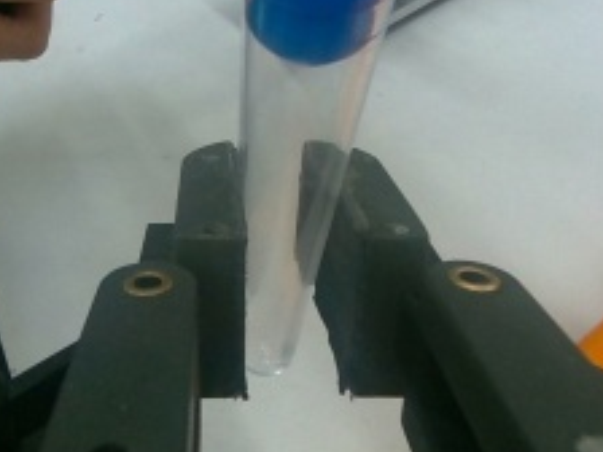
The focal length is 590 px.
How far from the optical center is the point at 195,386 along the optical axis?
0.206 ft

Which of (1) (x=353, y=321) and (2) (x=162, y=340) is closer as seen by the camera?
(2) (x=162, y=340)

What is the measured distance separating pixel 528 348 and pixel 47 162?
0.973ft

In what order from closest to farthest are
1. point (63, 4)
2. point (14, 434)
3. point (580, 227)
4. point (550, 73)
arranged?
point (14, 434)
point (580, 227)
point (550, 73)
point (63, 4)

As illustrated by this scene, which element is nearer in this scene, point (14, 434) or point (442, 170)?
point (14, 434)

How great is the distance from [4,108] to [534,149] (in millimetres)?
303

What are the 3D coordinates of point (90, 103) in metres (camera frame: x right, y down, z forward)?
(-0.127, -0.074, 0.337)

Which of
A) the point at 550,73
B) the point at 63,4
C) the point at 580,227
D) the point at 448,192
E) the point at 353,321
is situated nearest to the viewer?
the point at 353,321

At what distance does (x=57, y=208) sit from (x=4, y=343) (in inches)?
2.98

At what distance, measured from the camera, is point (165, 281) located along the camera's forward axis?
2.87 inches

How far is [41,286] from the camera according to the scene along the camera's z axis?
25.1 cm

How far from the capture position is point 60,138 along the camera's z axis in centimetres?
32.0

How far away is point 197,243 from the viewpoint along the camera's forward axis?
77mm

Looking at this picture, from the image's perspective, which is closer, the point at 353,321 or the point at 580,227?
the point at 353,321

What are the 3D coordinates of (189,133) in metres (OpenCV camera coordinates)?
(-0.059, -0.049, 0.303)

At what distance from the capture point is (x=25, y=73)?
1.220 ft

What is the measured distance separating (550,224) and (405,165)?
63 mm

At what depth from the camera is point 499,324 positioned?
68 millimetres

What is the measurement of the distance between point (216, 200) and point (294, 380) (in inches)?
5.24

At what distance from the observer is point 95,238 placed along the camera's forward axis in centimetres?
26.5

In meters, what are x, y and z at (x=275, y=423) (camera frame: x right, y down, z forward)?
(-0.009, 0.065, 0.197)

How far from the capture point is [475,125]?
27.3cm

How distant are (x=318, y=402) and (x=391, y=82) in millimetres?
172
